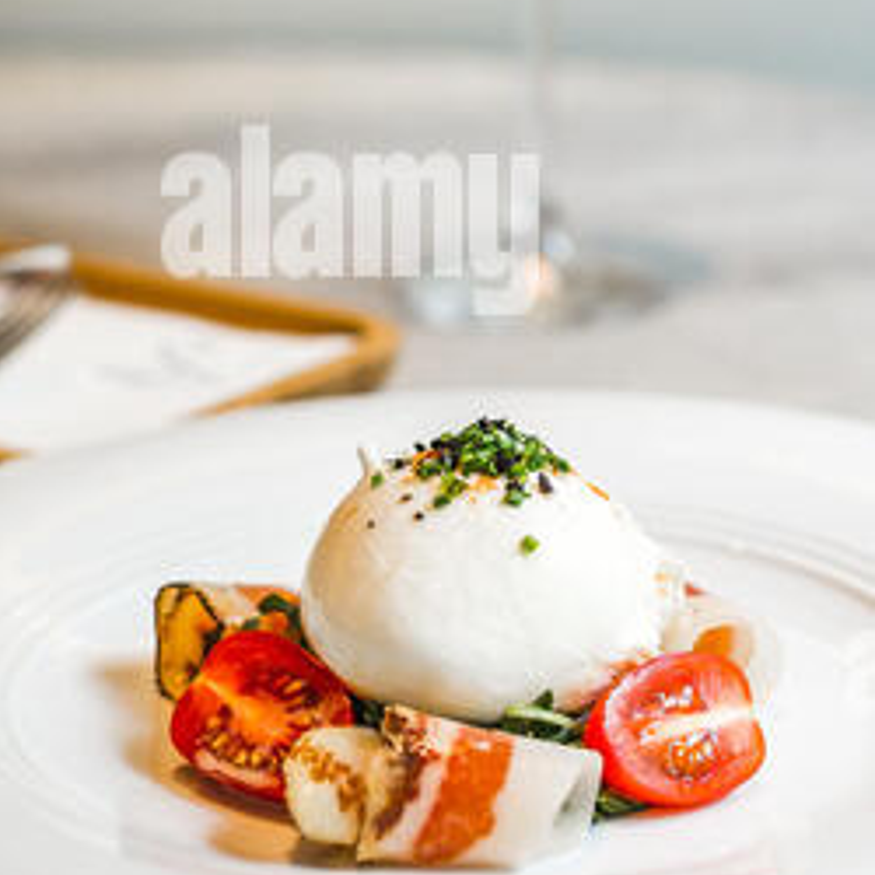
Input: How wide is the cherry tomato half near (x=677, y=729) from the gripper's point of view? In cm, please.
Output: About 3.1 cm across.
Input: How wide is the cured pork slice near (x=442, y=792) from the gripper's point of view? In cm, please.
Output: About 2.6 cm across.
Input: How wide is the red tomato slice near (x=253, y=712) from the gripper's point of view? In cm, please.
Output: About 3.0 cm across.
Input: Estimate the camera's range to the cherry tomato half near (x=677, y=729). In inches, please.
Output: It's 25.0 in away.
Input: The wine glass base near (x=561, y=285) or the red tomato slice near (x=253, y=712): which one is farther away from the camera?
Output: The wine glass base is deeper.
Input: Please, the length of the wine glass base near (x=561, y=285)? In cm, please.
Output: I'd guess 9.0 cm.
